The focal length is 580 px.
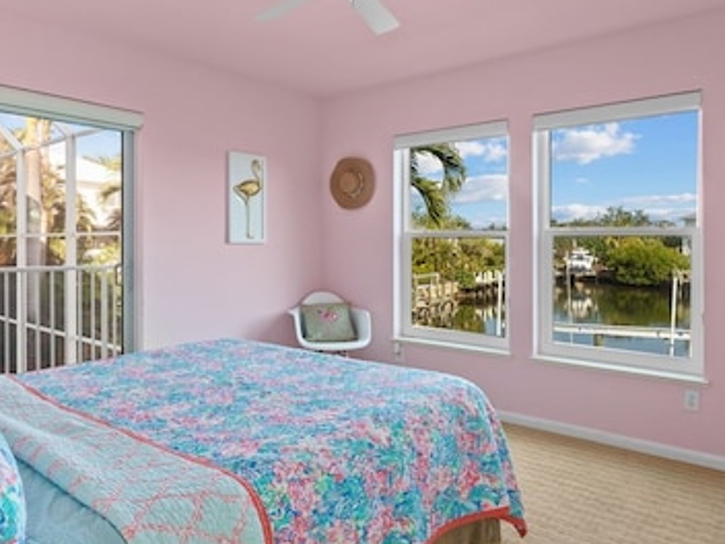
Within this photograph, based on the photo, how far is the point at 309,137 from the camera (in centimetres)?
505

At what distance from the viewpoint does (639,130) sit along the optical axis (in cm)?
381

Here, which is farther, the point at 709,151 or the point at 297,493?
the point at 709,151

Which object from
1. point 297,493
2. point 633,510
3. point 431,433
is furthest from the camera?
point 633,510

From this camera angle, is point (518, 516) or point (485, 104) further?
point (485, 104)

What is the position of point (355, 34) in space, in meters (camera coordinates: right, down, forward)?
(-0.05, -1.47, 3.51)

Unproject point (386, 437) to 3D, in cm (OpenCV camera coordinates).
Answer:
(7, 52, 187)

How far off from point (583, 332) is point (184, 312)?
108 inches

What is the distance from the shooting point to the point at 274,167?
4707 millimetres

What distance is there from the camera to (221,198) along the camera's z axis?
4273mm

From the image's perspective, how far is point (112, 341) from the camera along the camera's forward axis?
13.1 ft

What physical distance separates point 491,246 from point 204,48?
2.48 m

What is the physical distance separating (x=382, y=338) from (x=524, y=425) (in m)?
1.28

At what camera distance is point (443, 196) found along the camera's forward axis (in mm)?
4667

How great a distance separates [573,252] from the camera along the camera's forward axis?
4065mm

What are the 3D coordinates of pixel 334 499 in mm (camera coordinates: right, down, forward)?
(-84, 630, 1632)

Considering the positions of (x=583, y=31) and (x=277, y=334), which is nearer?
(x=583, y=31)

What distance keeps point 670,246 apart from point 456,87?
181 centimetres

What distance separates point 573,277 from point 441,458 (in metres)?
2.41

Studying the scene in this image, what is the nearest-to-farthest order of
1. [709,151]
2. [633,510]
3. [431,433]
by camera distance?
[431,433]
[633,510]
[709,151]

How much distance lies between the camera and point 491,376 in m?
4.33

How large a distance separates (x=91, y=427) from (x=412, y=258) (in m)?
3.36

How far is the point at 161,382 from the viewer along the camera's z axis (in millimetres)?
2336
